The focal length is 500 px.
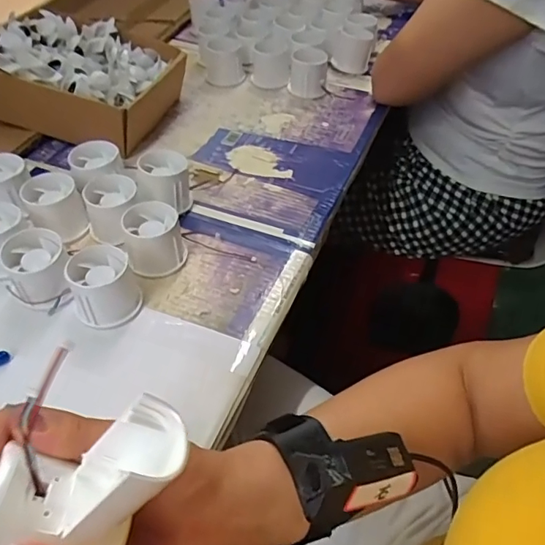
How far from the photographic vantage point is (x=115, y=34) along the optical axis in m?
0.687

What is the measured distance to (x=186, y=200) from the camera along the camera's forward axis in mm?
539

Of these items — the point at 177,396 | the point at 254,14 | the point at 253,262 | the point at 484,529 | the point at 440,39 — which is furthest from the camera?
the point at 254,14

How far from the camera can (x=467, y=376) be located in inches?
13.58

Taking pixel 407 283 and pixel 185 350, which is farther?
pixel 407 283

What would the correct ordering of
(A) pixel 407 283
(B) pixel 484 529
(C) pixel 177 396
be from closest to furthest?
(B) pixel 484 529 → (C) pixel 177 396 → (A) pixel 407 283

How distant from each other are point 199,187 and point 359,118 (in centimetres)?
25.3

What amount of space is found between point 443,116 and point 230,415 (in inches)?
22.86

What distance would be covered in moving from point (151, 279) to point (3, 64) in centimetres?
32.0

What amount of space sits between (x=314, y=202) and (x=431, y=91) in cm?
25.9

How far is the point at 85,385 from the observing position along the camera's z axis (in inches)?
16.45

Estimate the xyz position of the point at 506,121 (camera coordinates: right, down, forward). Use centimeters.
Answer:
(31.9, -20.6, 68.3)

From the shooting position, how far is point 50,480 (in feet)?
0.677

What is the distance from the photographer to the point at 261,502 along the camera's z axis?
26.2cm

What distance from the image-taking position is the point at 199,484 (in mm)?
239

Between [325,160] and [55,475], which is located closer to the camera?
[55,475]

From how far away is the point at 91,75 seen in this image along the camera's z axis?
0.618m

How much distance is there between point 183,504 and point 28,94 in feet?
1.707

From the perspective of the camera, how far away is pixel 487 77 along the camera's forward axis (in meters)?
0.660

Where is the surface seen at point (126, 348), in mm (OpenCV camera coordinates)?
(-124, 64, 428)

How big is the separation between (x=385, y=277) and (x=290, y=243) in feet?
1.636

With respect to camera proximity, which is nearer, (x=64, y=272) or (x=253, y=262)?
(x=64, y=272)

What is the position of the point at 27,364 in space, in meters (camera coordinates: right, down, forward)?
(-0.203, 0.077, 0.422)
